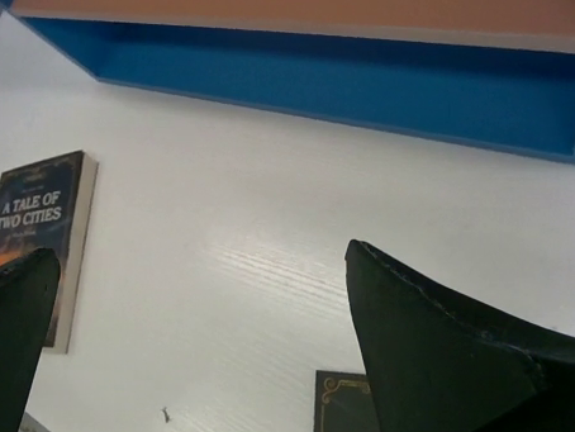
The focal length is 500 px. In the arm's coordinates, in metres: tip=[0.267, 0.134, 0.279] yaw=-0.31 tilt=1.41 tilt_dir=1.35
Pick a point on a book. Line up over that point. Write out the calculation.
Book: pixel (42, 205)
Spot straight below the gripper: (390, 374)
Offset right in the picture ≈ -0.334 m
Offset up in the picture ≈ 0.199 m
Picture right, in the arm's axes = (cos(yaw), sin(yaw)) = (cos(-0.31), sin(-0.31)) = (0.952, -0.305)
Picture up, in the arm's axes = (-sin(yaw), cos(yaw)) = (0.305, 0.952)
Move = offset right × picture right + offset up × picture up = -0.334 × (0.952, -0.305) + 0.199 × (0.305, 0.952) = (-0.257, 0.291) m
Target = tip + move = (0.267, 0.134) + (-0.257, 0.291) = (0.010, 0.425) m
Distance to move = √((-0.257)² + 0.291²) = 0.388 m
Lined up to begin with (within 0.02 m)? 0.388 ≥ 0.02, so no
